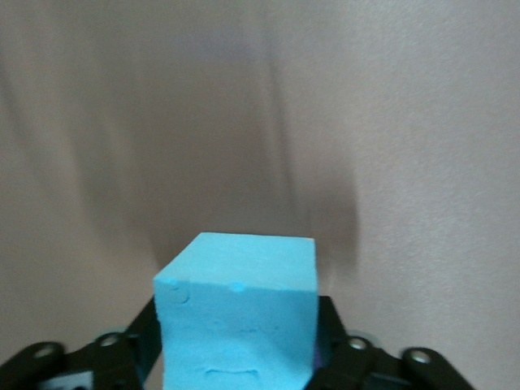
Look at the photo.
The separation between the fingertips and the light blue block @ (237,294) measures 5.3 centimetres.
